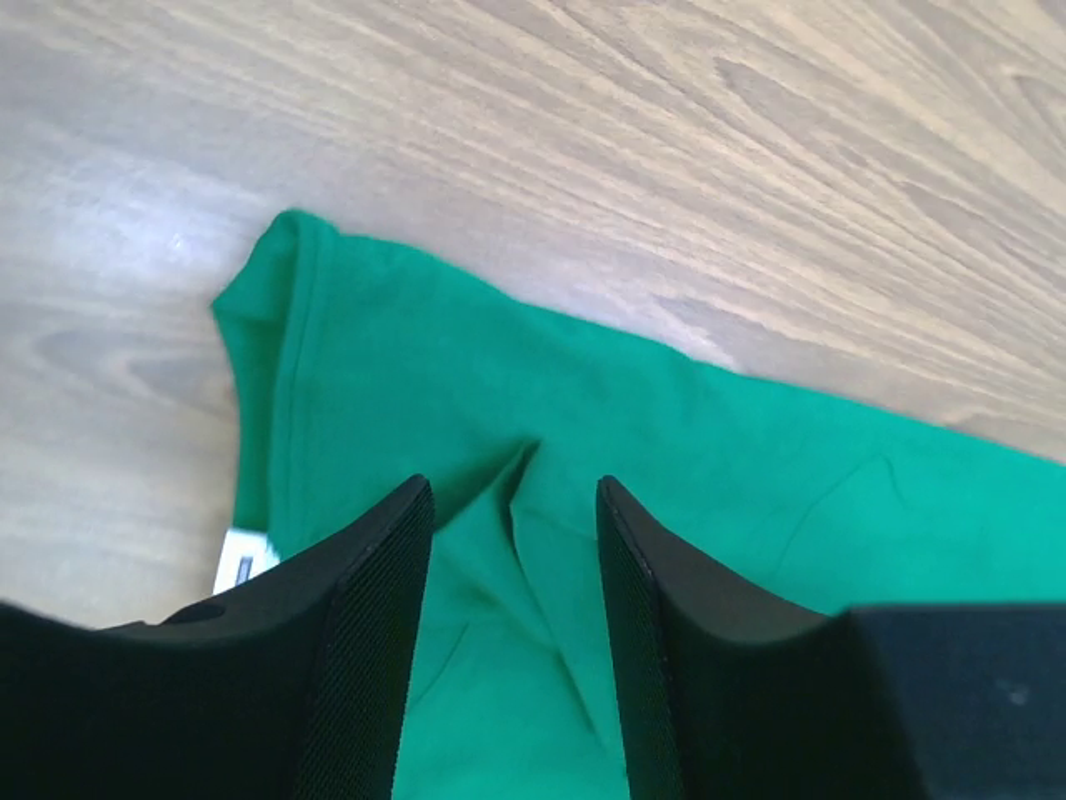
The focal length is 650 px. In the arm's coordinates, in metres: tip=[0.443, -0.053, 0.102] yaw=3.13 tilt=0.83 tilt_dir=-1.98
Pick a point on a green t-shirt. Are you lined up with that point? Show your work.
Green t-shirt: at (387, 365)
Going straight down, the gripper lands at: (430, 428)
Error right in the image ≈ -0.013 m
Error up in the image ≈ 0.022 m
Image right, in the arm's axes = (cos(yaw), sin(yaw)) = (cos(3.13), sin(3.13)) = (-1.000, 0.012)
Image up, in the arm's axes = (-sin(yaw), cos(yaw)) = (-0.012, -1.000)
Move = error right × image right + error up × image up = -0.013 × (-1.000, 0.012) + 0.022 × (-0.012, -1.000) = (0.013, -0.022) m
Target = tip + move = (0.443, -0.053) + (0.013, -0.022) = (0.456, -0.075) m
Length of the move = √(0.013² + (-0.022)²) = 0.026 m
Lined up (within 0.02 m)? 0.026 ≥ 0.02, so no
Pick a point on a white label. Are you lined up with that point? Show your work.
White label: at (250, 554)
Going straight down, the gripper lands at: (430, 428)
Error right in the image ≈ -0.059 m
Error up in the image ≈ -0.036 m
Image right, in the arm's axes = (cos(yaw), sin(yaw)) = (cos(3.13), sin(3.13)) = (-1.000, 0.012)
Image up, in the arm's axes = (-sin(yaw), cos(yaw)) = (-0.012, -1.000)
Move = error right × image right + error up × image up = -0.059 × (-1.000, 0.012) + (-0.036) × (-0.012, -1.000) = (0.059, 0.035) m
Target = tip + move = (0.443, -0.053) + (0.059, 0.035) = (0.502, -0.018) m
Length of the move = √(0.059² + 0.035²) = 0.069 m
Lined up (within 0.02 m)? 0.069 ≥ 0.02, so no
